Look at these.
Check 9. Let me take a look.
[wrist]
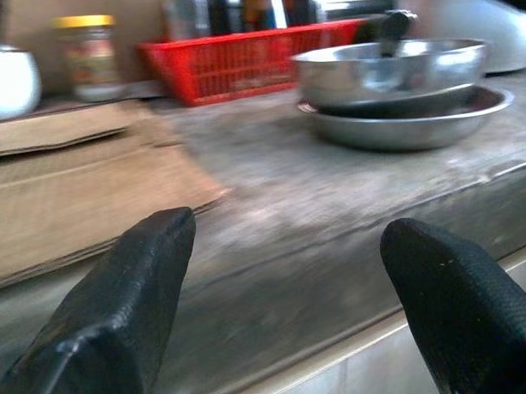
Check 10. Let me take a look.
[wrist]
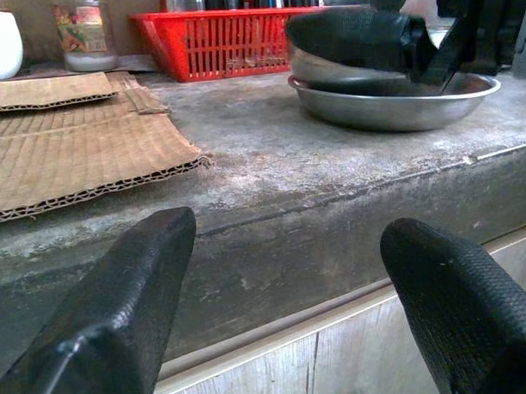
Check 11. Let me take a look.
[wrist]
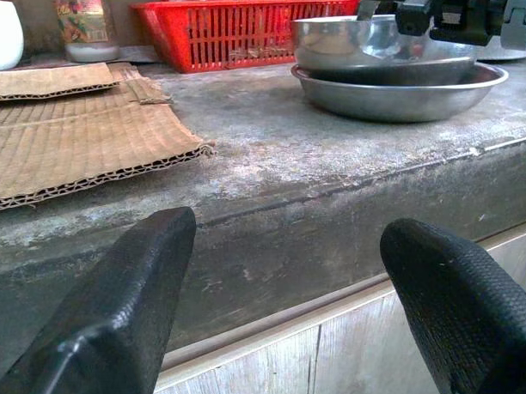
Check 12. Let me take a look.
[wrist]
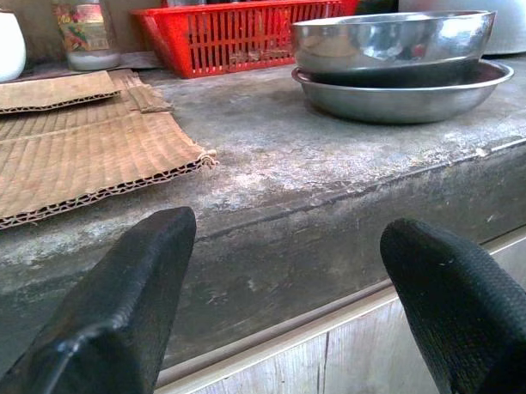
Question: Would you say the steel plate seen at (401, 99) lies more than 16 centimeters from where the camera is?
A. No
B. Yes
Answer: B

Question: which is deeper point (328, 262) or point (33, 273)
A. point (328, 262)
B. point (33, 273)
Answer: A

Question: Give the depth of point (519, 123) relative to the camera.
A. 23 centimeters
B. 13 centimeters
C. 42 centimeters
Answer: A

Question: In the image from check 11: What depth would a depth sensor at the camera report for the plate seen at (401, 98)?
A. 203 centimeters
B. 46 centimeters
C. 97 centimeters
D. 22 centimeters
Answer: D

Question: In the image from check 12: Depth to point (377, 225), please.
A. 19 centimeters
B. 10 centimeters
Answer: A

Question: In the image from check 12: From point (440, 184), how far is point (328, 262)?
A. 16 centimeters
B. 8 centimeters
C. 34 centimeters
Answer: B

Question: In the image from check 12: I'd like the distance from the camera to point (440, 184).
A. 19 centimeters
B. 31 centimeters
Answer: A

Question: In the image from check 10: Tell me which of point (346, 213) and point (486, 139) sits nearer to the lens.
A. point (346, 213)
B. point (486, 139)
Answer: A

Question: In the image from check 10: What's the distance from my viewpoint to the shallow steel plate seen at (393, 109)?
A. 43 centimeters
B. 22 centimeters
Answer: B

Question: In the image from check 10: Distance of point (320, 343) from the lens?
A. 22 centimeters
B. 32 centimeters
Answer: A

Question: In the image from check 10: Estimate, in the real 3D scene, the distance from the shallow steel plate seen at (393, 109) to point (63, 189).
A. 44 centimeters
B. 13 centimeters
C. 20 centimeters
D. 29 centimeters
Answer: C

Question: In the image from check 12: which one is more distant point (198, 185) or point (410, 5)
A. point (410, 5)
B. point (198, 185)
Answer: A

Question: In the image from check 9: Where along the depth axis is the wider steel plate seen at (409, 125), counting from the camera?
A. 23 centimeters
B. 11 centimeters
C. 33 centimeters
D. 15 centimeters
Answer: A

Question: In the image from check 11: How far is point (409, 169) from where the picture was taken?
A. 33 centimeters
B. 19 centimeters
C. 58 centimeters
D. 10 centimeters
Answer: B

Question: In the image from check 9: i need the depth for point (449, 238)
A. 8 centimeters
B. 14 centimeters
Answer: A

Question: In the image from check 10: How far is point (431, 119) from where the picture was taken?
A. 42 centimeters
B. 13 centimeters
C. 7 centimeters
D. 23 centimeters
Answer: D

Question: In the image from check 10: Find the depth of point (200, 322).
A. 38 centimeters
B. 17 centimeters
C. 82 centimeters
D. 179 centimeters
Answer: B

